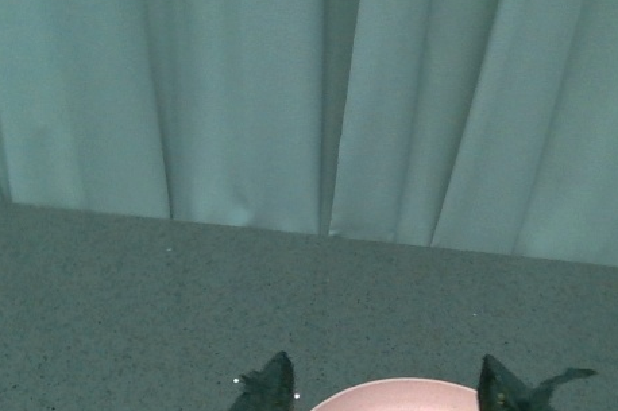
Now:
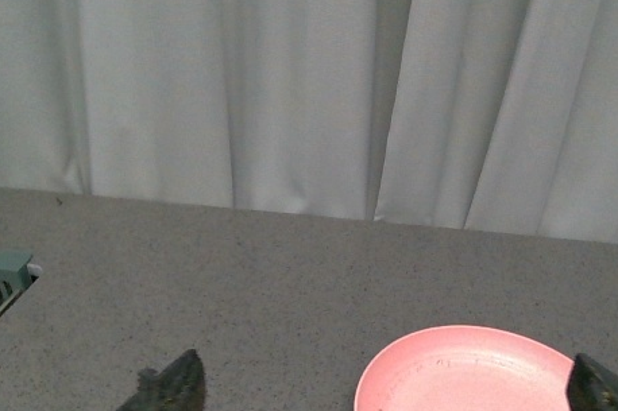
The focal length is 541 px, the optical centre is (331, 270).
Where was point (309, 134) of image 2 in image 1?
[251, 137]
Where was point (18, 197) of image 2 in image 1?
out of view
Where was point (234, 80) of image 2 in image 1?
[163, 74]
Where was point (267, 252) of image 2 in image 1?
[199, 275]
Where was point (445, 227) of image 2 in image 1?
[409, 244]
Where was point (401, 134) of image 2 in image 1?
[355, 139]
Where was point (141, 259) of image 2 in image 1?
[49, 283]
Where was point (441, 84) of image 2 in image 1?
[401, 82]
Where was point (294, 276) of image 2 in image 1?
[226, 306]
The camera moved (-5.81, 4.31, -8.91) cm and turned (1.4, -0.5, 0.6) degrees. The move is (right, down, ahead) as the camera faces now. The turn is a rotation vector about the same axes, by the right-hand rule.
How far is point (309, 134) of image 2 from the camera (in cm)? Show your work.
In image 1: (251, 137)
Lens distortion: small
Without the rotation = (251, 137) rotated by (-1.4, 0.5, -0.6) degrees = (255, 152)
Parallax in x = 255 - 309 = -54 px
Pixels from centre = 255 - 331 = -76 px
Depth = (focal length * move right - pixels from centre * move ahead) / parallax = (541 * (-5.81) - (-76) * (-8.91)) / (-54) = (-3143.21 - 677.16) / (-54) = -3820.37 / (-54) = 70.7 cm
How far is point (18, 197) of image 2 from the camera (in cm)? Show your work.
In image 1: out of view, so can't triangulate
Estimated depth: about 75.5 cm
